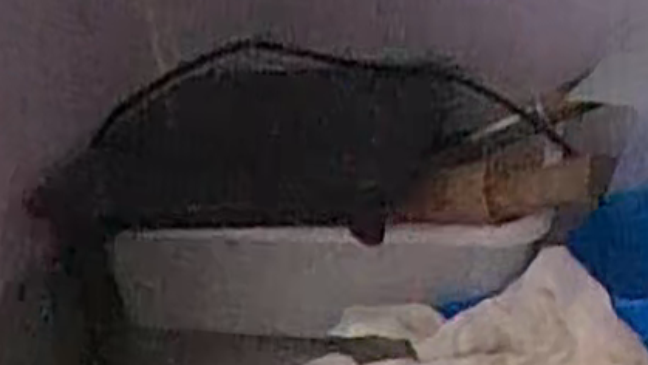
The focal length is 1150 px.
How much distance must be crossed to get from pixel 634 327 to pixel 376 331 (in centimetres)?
19.9

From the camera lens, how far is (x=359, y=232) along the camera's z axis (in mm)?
898

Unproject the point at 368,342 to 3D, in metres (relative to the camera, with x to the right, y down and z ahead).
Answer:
(0.035, 0.123, 0.875)

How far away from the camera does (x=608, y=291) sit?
0.872m

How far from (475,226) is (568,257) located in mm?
77

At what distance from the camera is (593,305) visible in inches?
34.17

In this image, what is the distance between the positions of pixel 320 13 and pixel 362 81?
0.180 metres

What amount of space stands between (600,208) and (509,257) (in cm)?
8.3

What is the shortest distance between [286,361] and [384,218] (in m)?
0.245

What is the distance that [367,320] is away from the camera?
34.40 inches

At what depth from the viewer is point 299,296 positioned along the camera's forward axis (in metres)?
0.976

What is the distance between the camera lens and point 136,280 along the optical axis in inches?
38.62

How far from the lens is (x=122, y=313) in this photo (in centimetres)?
102.2

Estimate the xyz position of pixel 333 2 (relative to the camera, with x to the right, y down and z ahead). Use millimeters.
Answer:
(9, -151, 982)

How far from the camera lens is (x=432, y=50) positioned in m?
1.133

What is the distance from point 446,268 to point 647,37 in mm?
341

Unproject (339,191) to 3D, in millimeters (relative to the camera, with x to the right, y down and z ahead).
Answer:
(12, 7, 864)

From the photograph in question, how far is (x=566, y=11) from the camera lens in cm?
111.2
